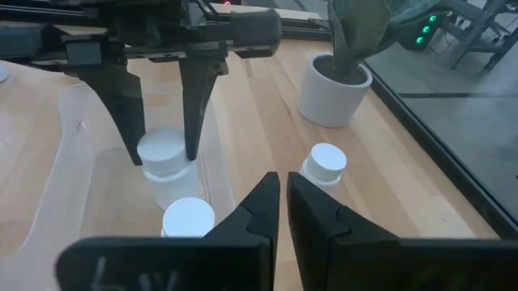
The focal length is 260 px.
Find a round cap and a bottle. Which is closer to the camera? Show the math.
Round cap: at (326, 161), depth ≈ 24.8 cm
Bottle: at (170, 170), depth ≈ 18.7 cm
Comparison: 18.7 < 24.8
Closer to the camera: bottle
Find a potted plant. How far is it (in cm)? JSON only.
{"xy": [369, 23], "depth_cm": 27.7}
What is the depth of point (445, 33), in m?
3.380
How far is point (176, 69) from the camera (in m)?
0.442
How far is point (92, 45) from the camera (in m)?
0.155
